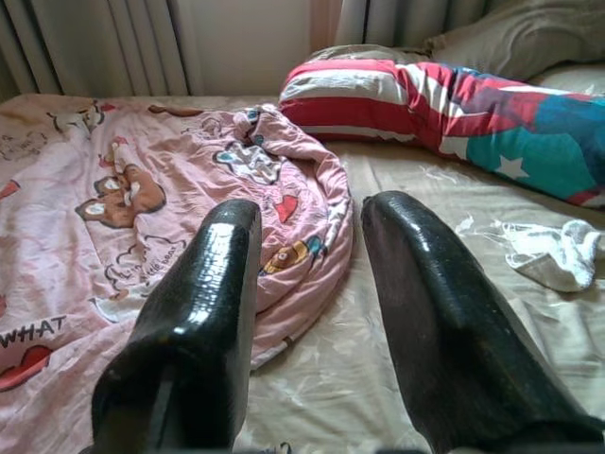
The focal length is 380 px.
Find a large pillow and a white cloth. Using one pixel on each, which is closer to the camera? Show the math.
Large pillow: pixel (536, 136), depth ≈ 72.1 cm
White cloth: pixel (555, 257), depth ≈ 60.1 cm
Comparison: 60.1 < 72.1
Closer: white cloth
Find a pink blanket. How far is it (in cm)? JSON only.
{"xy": [110, 183], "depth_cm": 78.3}
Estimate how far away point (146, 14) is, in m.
1.14
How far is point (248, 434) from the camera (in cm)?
40.1
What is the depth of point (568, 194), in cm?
72.3
